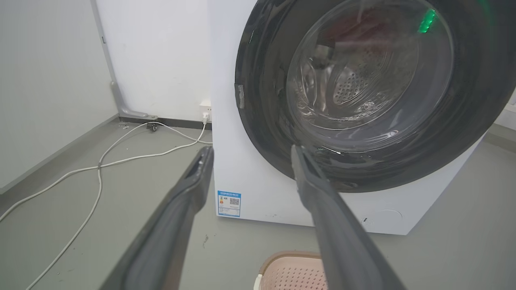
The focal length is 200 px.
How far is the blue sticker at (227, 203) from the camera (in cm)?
63.5
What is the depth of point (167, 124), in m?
1.23
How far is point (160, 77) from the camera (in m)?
1.07
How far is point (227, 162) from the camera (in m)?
0.53
